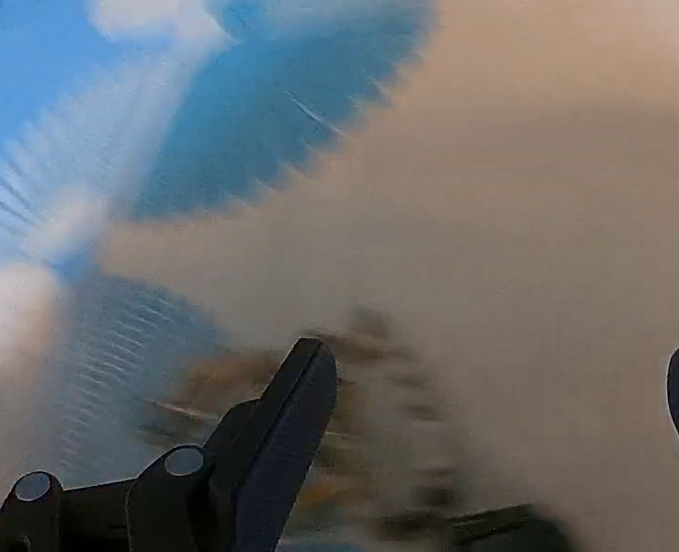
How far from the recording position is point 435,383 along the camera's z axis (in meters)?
0.178

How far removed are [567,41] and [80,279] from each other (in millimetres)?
255

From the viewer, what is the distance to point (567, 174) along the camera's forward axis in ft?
0.639

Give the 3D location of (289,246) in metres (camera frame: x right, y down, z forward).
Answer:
(-0.020, -0.011, 0.222)

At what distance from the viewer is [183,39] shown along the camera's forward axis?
322mm

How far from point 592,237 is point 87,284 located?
221 mm

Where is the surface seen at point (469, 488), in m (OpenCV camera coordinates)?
(0.035, 0.065, 0.160)

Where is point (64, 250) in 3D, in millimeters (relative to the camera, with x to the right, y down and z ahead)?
(-144, -8, 270)

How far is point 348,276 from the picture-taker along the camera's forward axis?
8.14 inches

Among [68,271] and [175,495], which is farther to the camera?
[68,271]

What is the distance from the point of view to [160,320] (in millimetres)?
228

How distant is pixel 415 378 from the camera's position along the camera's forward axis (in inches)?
7.14

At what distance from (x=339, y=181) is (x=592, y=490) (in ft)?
0.490

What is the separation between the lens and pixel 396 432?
175 millimetres

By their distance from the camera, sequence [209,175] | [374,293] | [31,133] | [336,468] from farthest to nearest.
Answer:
1. [31,133]
2. [209,175]
3. [374,293]
4. [336,468]

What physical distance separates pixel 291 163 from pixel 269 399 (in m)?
0.161

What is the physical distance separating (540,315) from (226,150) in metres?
0.163

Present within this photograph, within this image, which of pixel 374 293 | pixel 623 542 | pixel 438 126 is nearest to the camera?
pixel 623 542

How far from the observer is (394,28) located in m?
0.263

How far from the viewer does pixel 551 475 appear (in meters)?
0.153

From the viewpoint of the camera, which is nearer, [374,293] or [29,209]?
[374,293]

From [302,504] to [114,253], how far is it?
0.482 feet

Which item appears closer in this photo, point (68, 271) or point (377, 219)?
point (377, 219)
